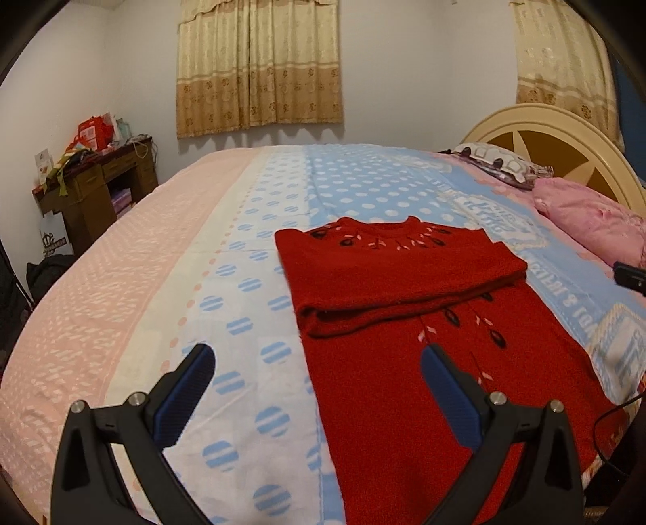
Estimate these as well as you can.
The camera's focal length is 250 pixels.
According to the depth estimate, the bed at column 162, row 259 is 334 mm from the camera.
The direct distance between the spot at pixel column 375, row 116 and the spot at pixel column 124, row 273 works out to 1906 mm.
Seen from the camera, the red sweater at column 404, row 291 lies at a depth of 247 mm.
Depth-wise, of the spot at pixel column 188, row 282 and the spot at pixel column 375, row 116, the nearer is the spot at pixel column 188, row 282.
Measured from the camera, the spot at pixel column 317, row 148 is 991 mm away.
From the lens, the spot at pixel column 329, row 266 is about 284 mm away.
